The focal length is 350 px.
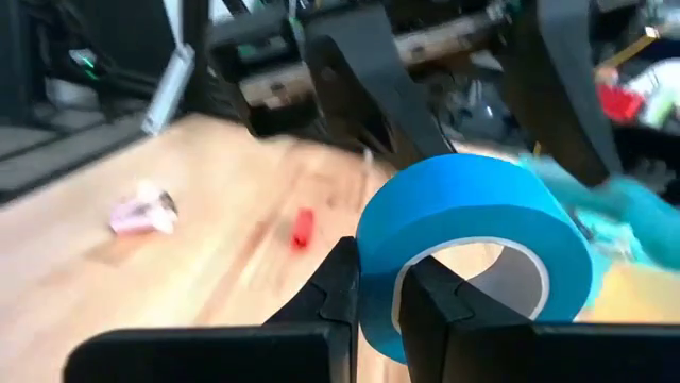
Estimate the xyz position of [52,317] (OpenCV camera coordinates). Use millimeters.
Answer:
(-196, 85, 229)

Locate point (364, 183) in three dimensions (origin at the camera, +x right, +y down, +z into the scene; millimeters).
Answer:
(29, -12, 495)

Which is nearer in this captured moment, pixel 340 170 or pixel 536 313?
pixel 536 313

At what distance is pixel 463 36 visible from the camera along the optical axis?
0.140 m

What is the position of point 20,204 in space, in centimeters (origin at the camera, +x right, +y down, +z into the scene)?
(-29.8, 1.2, 31.5)

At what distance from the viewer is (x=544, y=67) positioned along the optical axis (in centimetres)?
11.7

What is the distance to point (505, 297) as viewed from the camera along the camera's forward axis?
10.2cm

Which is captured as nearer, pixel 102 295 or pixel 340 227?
pixel 102 295

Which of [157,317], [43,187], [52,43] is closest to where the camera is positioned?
[157,317]

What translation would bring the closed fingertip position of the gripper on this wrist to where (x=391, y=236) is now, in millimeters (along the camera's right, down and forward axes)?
(0, -8, -31)

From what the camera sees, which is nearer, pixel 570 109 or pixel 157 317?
pixel 570 109

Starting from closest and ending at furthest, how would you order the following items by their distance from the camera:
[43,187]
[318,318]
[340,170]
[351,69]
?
[318,318] < [351,69] < [43,187] < [340,170]

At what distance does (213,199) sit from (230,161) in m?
0.098

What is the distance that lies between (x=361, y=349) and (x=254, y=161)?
0.309 m

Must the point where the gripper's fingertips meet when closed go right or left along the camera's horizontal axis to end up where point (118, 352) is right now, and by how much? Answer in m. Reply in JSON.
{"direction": "left", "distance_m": 0.034}

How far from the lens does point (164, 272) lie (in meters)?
0.282

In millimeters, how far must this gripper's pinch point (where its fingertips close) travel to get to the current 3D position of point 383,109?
46

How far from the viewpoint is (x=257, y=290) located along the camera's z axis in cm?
28.7

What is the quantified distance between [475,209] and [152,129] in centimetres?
52.6

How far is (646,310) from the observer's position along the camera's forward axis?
1.040ft

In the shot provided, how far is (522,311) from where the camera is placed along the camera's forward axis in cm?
9.6

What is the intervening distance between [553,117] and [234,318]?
24.2cm

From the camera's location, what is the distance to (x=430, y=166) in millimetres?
88

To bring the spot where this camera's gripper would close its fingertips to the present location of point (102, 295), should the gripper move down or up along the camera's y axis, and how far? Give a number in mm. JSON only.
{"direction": "down", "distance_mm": 58}

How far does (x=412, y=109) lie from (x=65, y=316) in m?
0.268

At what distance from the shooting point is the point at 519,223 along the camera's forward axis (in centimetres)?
7.6
